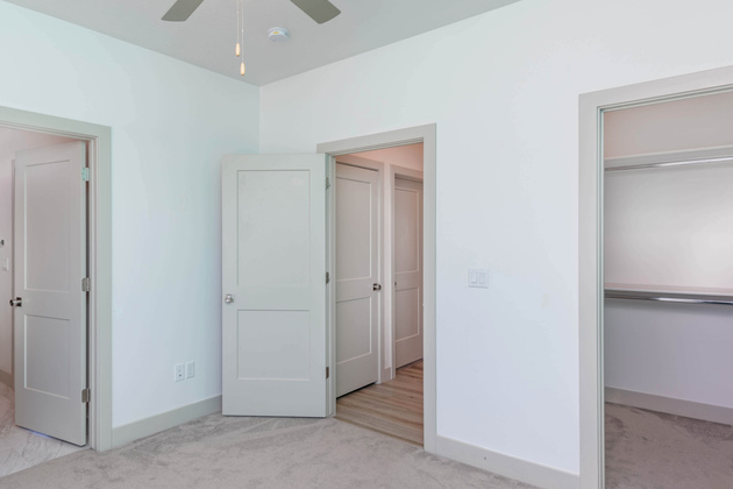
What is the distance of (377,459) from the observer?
318cm

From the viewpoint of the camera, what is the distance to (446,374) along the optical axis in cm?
329

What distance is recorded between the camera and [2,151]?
4.52m

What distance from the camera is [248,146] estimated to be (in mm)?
4207

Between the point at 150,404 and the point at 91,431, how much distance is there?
411 mm

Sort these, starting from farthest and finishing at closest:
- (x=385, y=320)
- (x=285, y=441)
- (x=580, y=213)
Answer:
(x=385, y=320) > (x=285, y=441) > (x=580, y=213)

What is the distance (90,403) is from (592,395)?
9.71 ft

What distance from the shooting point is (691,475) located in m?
3.13

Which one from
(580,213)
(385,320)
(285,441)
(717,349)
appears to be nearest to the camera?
(580,213)

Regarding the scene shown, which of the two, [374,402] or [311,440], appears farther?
[374,402]

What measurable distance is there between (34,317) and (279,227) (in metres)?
1.88

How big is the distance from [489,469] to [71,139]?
3.41 m

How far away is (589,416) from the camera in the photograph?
280cm

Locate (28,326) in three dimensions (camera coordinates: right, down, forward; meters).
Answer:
(-2.45, 0.60, 3.38)

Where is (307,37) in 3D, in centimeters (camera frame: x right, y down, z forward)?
(-41, -134, 332)

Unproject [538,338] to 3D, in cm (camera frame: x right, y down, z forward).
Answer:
(91, 52, 296)

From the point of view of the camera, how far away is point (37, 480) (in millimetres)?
2634

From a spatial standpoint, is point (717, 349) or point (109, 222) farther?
point (717, 349)

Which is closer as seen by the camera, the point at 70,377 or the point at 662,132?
the point at 70,377

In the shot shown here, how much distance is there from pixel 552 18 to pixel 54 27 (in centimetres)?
285

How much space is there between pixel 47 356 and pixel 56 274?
0.59m

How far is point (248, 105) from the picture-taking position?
13.8ft

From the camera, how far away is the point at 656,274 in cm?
436
